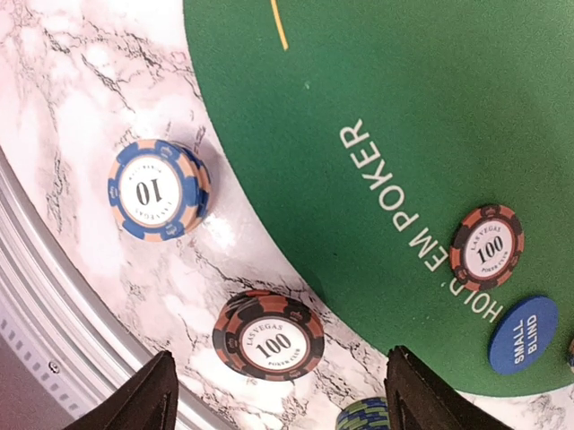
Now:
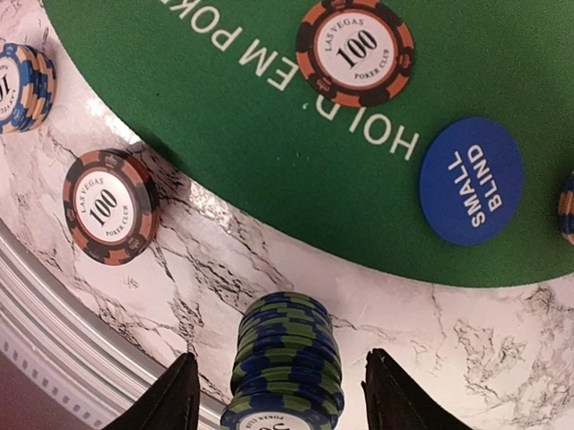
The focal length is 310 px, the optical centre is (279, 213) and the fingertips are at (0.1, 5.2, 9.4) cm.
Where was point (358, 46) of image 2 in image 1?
[491, 248]
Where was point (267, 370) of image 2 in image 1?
out of view
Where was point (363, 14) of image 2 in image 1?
[502, 223]
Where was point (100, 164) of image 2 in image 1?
[284, 315]
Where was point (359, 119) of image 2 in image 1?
[472, 296]
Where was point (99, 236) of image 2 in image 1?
[259, 364]
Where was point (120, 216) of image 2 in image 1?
[290, 354]
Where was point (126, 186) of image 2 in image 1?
[306, 336]
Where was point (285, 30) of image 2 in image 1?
[448, 224]
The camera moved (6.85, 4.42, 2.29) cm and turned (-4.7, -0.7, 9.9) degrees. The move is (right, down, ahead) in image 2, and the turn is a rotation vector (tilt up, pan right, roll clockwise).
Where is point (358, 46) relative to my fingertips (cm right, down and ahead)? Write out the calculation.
In image 1: (491, 248)
Lens distortion: too large to triangulate
Depth ≈ 8.9 cm
Right of the camera ≈ 2.6 cm
Down from the camera ≈ -5.4 cm
Offset = (right, down, depth) - fingertips = (2.6, -5.4, 8.9) - (0.1, 5.2, 9.4) = (2.5, -10.6, -0.5) cm
Between the fingers? no
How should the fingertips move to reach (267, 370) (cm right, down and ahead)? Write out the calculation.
In image 1: out of view, so can't triangulate
Depth ≈ 9.1 cm
Right of the camera ≈ -0.4 cm
Down from the camera ≈ 5.1 cm
Offset = (right, down, depth) - fingertips = (-0.4, 5.1, 9.1) - (0.1, 5.2, 9.4) = (-0.5, -0.1, -0.3) cm
Between the fingers? yes
